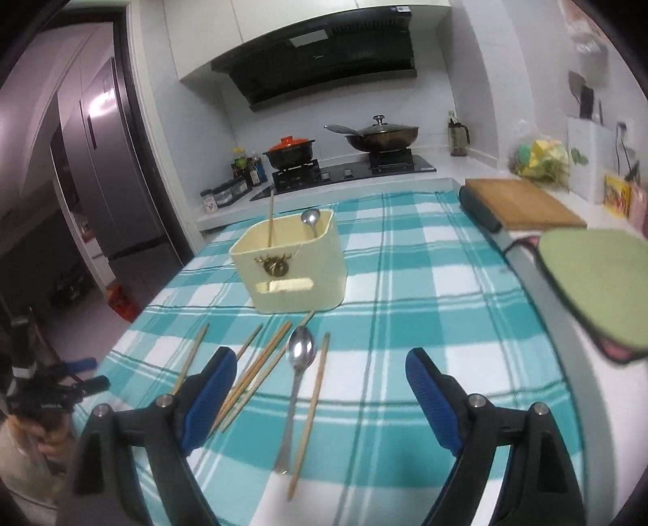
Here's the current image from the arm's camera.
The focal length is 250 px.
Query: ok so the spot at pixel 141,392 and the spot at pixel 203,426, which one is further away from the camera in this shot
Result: I'd go with the spot at pixel 141,392.
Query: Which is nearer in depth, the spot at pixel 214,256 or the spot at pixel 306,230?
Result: Closer: the spot at pixel 306,230
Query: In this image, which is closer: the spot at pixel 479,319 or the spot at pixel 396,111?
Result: The spot at pixel 479,319 is closer to the camera.
